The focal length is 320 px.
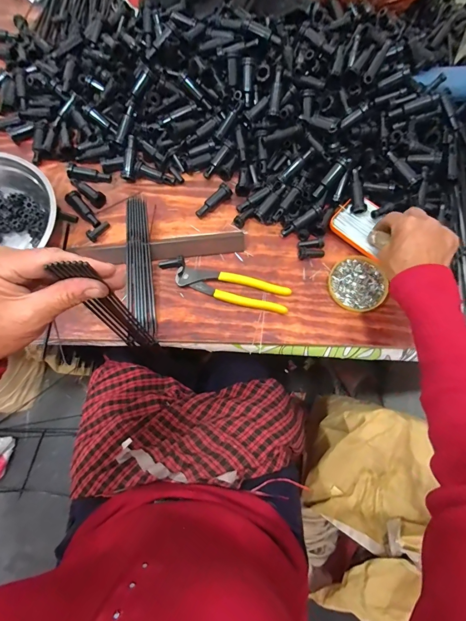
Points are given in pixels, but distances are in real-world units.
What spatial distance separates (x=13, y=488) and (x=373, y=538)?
1.103 meters

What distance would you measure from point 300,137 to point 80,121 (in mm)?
366

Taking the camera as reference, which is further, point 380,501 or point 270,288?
point 380,501

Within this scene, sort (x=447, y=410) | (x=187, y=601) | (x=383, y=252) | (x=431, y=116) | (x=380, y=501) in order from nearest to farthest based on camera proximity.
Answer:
(x=187, y=601)
(x=447, y=410)
(x=383, y=252)
(x=431, y=116)
(x=380, y=501)

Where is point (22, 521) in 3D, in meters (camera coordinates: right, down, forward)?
(-0.690, 0.691, 1.041)

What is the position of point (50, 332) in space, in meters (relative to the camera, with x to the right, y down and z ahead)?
(-0.258, 0.031, 0.451)

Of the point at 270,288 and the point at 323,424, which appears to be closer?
the point at 270,288

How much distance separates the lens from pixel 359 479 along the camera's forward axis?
0.693 meters

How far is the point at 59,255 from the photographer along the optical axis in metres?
0.246

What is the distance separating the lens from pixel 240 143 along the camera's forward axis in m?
0.521

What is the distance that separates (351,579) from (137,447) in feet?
1.605

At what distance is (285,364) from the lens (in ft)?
3.792

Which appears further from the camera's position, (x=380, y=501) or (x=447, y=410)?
(x=380, y=501)

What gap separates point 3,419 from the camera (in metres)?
1.132

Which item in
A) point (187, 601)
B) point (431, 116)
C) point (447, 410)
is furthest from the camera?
point (431, 116)

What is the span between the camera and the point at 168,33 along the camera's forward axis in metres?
0.533

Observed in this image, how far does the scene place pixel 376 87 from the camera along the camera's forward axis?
0.501 m

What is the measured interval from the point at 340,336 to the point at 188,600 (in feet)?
1.111

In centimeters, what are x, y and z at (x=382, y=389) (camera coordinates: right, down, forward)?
(50.8, 27.0, 108.5)

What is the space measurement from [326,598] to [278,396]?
447mm

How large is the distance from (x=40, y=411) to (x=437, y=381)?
125.2 centimetres

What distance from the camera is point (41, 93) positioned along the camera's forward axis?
56.5cm

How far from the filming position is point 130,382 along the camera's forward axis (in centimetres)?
63.9
